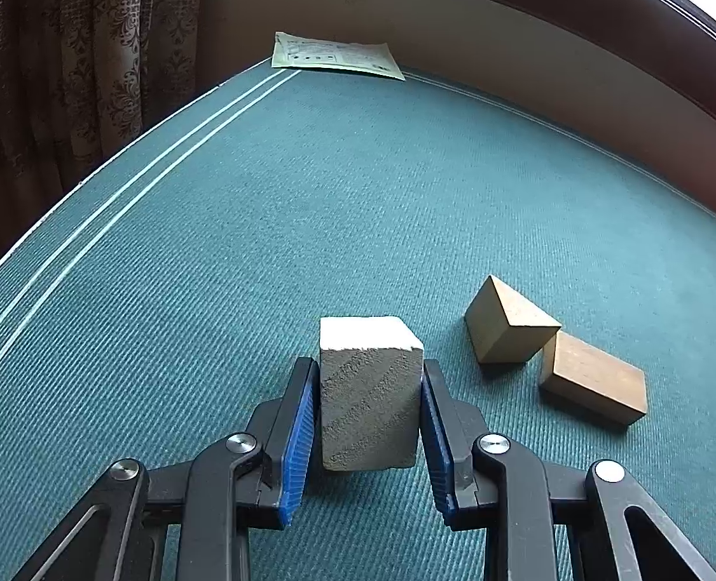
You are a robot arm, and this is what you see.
nearer the camera, the surface at (62, 273) or the surface at (290, 558): the surface at (290, 558)
nearer the camera, the surface at (340, 35) or the surface at (618, 327): the surface at (618, 327)
nearer the camera, the surface at (667, 322) or the surface at (165, 90): the surface at (667, 322)
the surface at (77, 211) z-depth: 7 in
3D distance between the surface at (77, 211) and the surface at (290, 558): 8 in
